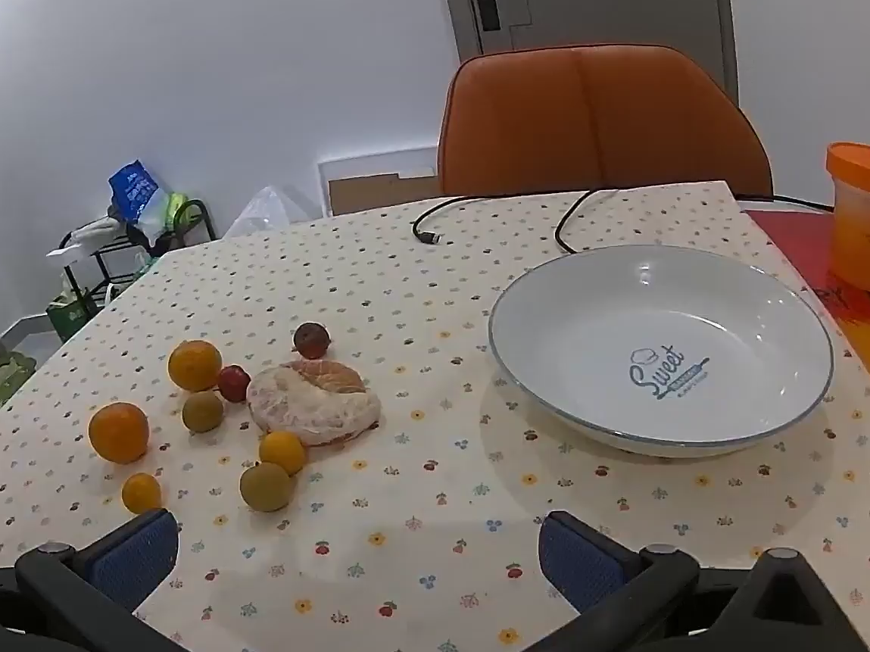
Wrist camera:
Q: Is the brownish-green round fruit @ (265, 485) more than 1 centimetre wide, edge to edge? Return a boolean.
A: true
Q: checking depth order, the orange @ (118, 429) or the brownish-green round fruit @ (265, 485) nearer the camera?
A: the brownish-green round fruit
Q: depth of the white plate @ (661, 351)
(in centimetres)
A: 31.4 centimetres
